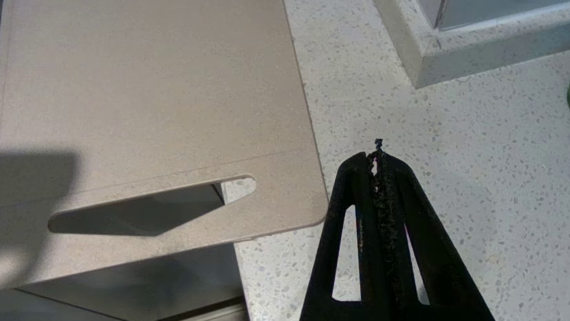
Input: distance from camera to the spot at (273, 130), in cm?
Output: It's roughly 33.6 cm from the lens.
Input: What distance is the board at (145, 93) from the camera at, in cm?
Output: Somewhere near 36.2 cm.
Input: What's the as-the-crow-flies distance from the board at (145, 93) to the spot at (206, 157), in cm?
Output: 8.0 cm
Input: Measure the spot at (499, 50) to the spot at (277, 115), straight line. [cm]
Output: Roughly 18.3 cm.
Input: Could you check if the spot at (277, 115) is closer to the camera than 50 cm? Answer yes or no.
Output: Yes
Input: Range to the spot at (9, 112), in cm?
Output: Depth: 36.2 cm.
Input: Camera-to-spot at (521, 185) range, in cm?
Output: Its depth is about 30.1 cm.
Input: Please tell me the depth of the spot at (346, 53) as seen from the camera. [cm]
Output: Maybe 37.6 cm.
